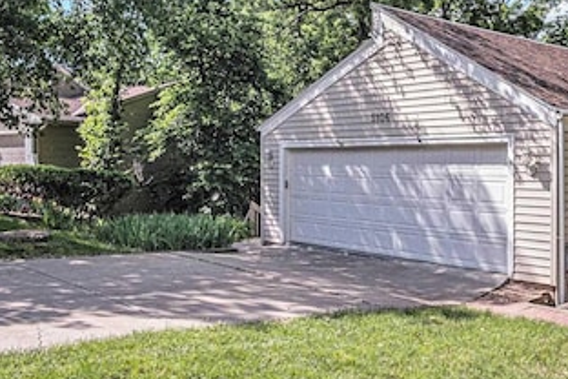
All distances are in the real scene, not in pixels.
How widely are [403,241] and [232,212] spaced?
22.7ft

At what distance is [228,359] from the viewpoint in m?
4.69

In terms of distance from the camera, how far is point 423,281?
8299 mm

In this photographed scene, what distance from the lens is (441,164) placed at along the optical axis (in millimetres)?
9359

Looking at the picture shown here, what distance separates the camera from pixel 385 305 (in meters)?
6.80

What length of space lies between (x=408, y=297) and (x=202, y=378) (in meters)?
3.52

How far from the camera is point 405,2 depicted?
55.2 feet

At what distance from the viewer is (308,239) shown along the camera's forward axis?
1159 centimetres

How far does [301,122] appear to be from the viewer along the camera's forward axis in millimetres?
11606

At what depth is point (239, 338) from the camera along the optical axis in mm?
5334

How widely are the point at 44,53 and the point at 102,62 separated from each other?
50.1 inches

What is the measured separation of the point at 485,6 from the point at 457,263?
12.1 m

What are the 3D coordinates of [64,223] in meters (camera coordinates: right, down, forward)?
(-4.67, 0.73, 14.37)

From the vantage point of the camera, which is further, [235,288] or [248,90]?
[248,90]

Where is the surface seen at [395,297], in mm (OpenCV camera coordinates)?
(1264, 1217, 7231)

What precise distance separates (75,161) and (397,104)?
16859mm

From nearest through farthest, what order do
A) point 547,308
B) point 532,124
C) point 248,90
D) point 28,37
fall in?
1. point 547,308
2. point 532,124
3. point 28,37
4. point 248,90

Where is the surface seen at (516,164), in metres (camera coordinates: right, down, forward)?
(2.97, -0.31, 8.14)

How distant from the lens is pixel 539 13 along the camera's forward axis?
2090cm

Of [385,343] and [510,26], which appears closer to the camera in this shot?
[385,343]

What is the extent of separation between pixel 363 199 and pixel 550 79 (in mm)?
3403

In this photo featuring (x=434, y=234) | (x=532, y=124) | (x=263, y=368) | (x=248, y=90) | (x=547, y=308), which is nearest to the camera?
(x=263, y=368)

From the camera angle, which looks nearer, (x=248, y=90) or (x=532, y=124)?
(x=532, y=124)
